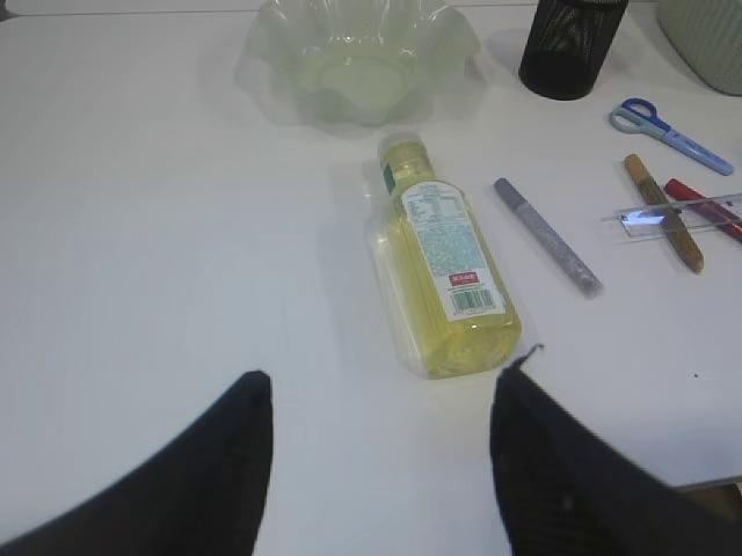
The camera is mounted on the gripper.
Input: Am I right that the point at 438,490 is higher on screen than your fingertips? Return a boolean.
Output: False
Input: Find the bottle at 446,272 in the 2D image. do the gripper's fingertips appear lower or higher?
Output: Lower
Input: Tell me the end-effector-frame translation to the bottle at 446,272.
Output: Right by 1.7 inches, down by 2.6 inches, forward by 9.3 inches
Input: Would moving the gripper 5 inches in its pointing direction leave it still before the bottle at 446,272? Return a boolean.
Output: True
